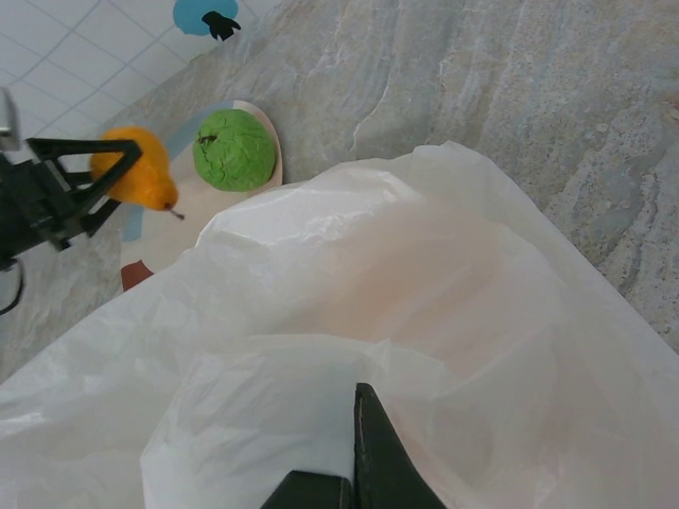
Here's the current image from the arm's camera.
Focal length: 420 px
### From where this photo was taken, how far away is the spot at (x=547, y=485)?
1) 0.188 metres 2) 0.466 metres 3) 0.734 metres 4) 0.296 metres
1

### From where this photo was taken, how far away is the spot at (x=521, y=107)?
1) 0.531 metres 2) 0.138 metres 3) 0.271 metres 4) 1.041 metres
3

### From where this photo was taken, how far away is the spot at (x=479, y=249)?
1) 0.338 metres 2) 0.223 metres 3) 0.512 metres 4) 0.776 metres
2

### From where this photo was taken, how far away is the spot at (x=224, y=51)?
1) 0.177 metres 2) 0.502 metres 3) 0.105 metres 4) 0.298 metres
2

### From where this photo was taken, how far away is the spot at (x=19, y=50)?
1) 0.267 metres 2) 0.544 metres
2

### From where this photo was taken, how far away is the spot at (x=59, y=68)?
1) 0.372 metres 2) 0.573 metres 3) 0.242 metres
2

